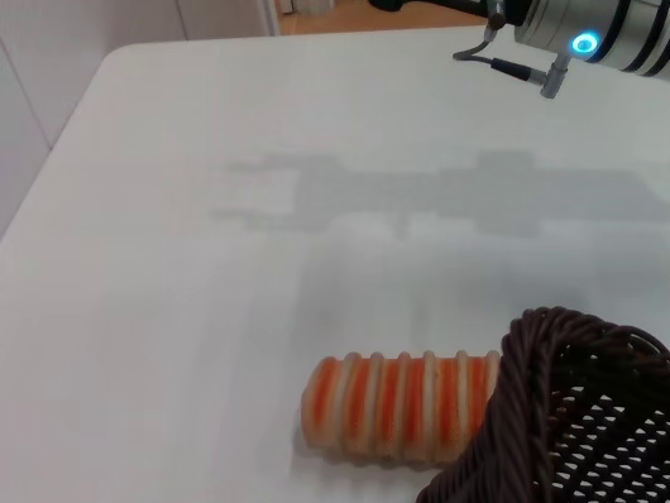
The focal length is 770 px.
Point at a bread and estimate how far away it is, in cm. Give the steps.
Pixel: (392, 403)
Edges: (400, 355), (400, 464)
Size in the image = 464 − 355 = 109 px
Physical size ≈ 6.6 cm
Distance from the camera = focal length × physical size ÷ size in the image = 770 × 6.6 ÷ 109 = 46.6 cm
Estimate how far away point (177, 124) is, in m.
0.75
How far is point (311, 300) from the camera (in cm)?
57.3
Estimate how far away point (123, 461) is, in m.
0.48
